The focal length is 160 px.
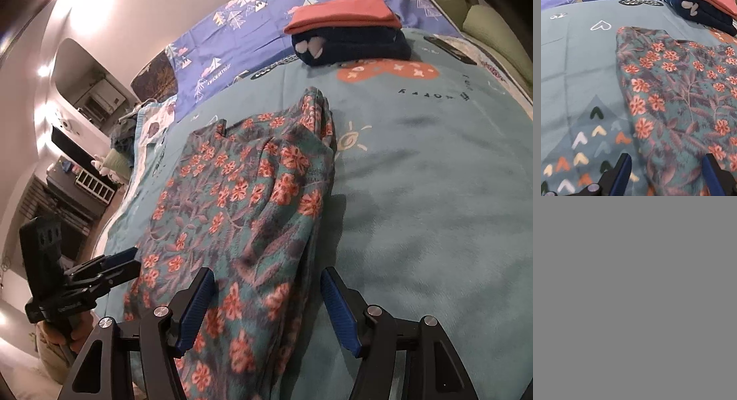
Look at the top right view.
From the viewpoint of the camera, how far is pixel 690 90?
0.170 metres

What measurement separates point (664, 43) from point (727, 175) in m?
0.195

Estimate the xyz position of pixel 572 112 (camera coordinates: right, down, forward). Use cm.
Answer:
(-7.1, 1.3, 15.5)

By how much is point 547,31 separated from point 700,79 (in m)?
0.312

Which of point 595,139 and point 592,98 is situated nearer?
point 595,139

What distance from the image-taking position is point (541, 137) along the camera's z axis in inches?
5.25

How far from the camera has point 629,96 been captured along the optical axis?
15.5cm

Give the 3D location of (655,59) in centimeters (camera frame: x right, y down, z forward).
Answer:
(2.0, -4.9, 19.6)

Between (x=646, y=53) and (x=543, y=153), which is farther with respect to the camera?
(x=646, y=53)

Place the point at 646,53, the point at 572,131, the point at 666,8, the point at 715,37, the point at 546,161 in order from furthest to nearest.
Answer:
the point at 666,8, the point at 715,37, the point at 646,53, the point at 572,131, the point at 546,161

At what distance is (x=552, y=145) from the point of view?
13.0cm

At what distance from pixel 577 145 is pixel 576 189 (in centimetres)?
4.1

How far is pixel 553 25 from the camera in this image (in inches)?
11.41

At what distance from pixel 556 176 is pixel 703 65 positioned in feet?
0.732

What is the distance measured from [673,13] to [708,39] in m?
0.150

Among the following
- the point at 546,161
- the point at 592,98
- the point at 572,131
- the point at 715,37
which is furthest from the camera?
the point at 715,37

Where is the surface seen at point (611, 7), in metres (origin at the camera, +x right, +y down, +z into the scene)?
(-0.083, -0.246, 0.370)

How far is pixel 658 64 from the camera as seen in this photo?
0.624ft

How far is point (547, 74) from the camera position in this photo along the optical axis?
0.616 ft

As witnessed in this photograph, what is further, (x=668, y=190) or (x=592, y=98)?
(x=592, y=98)

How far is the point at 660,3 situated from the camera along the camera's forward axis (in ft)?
1.489

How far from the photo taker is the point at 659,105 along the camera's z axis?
146mm

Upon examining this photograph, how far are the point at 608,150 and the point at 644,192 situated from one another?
0.158ft
